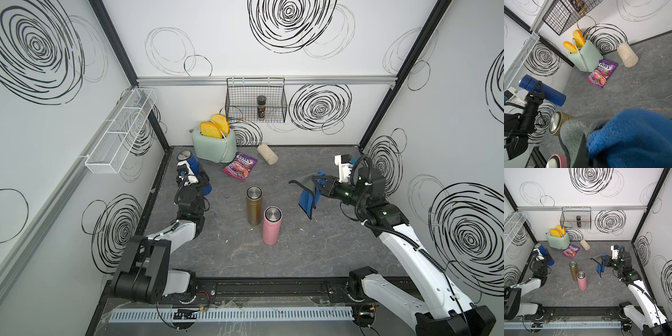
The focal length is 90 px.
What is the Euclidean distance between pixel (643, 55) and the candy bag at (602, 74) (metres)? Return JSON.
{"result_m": 0.218}
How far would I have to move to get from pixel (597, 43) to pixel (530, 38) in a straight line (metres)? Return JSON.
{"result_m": 0.483}
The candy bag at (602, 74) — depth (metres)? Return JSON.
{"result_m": 0.530}
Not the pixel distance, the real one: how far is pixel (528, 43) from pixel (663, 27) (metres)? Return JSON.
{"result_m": 0.809}
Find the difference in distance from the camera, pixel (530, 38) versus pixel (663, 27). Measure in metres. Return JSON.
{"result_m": 0.259}
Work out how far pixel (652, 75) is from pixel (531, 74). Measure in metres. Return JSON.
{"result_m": 0.793}
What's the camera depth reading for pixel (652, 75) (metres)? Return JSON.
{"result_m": 0.370}
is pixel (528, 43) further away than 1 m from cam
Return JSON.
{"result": false}
